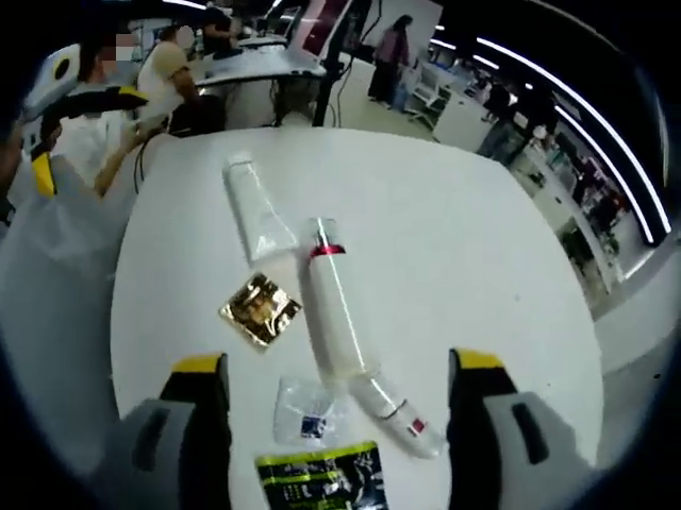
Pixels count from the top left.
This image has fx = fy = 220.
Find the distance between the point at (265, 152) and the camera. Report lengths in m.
0.355 meters
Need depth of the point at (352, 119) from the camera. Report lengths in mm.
1950 millimeters
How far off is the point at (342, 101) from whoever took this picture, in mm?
1731 millimeters
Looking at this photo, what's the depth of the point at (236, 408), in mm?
151 millimeters
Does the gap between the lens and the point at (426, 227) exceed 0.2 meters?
yes
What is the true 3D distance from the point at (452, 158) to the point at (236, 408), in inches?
27.7 inches
